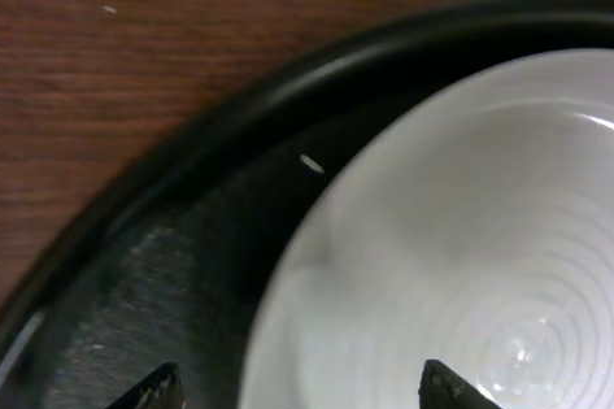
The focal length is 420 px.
Where is the bowl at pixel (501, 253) left-right relative to the gripper fingers, and how far? Reply in plain English. -> Close to 6.2 centimeters to the right.
How far away from the viewer does the bowl sit? Reply in plain English. -> The depth is 13.2 centimeters.
In the gripper's own coordinates, how far up or down is the bowl from its approach axis? Reply in plain English. -> 0.9 centimeters up.
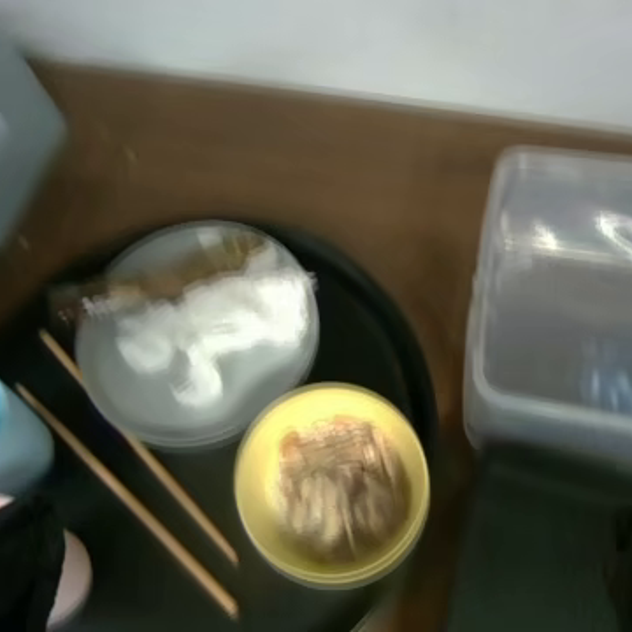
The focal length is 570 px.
Where is the bowl at pixel (313, 402) left-right relative to the gripper fingers, and how far? Reply in plain English. -> Close to 1.3 centimeters to the left.
How far away from the viewer does the thin wooden chopstick at pixel (185, 559) sit? Reply in plain English. -> The depth is 37.8 centimeters.
In the gripper's own coordinates, how far up or down is the thin wooden chopstick at pixel (185, 559) from its approach axis? Reply in plain English. -> 23.4 centimeters down.
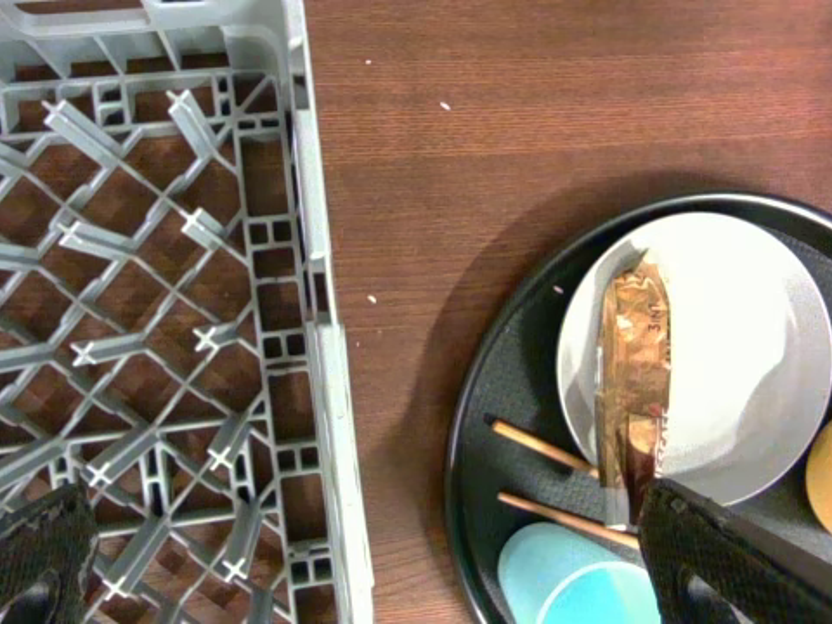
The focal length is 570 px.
Where is the thin wooden chopstick at pixel (572, 520) left-right relative to the gripper fingers, and how far? Reply in plain English. -> Close to 12.8 centimeters to the right.
How far away from the viewer does the blue cup sit? Reply in plain English. -> The depth is 30.8 centimeters.
In the gripper's own coordinates, how far up or down is the thin wooden chopstick at pixel (572, 520) from its approach axis? Reply in plain English. -> 20.5 centimeters down.
